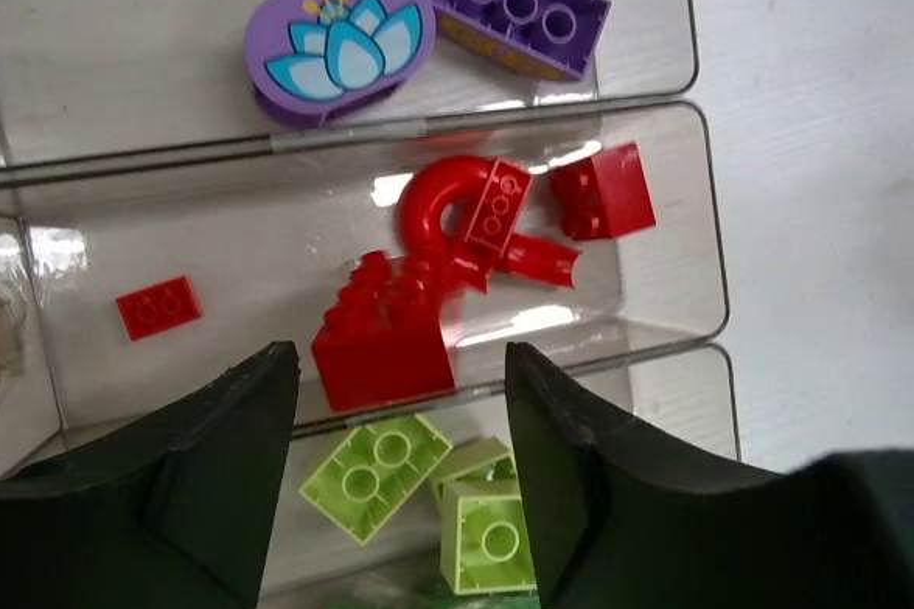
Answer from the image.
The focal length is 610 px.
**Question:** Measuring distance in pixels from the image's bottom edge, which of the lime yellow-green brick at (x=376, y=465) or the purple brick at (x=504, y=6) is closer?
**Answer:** the lime yellow-green brick

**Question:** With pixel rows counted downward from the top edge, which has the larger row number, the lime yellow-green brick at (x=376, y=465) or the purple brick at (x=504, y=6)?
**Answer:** the lime yellow-green brick

